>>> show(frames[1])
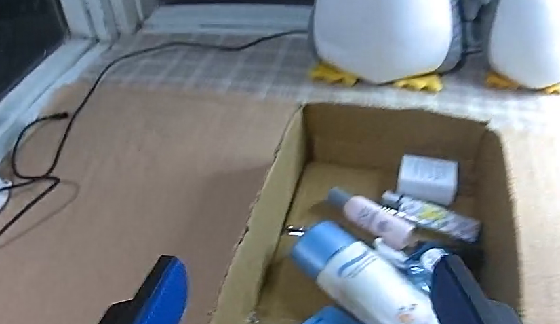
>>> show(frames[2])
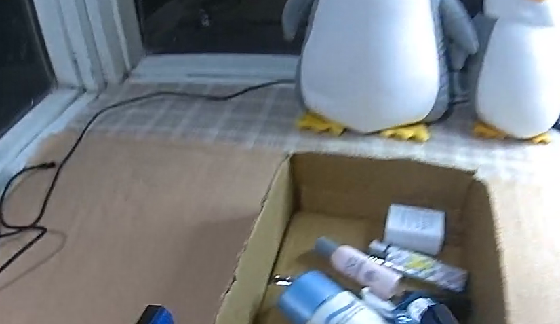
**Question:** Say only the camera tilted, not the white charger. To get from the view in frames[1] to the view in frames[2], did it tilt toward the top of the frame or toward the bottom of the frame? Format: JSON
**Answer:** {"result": "toward the top of the frame"}

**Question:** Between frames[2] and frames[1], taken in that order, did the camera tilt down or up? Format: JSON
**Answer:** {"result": "down"}

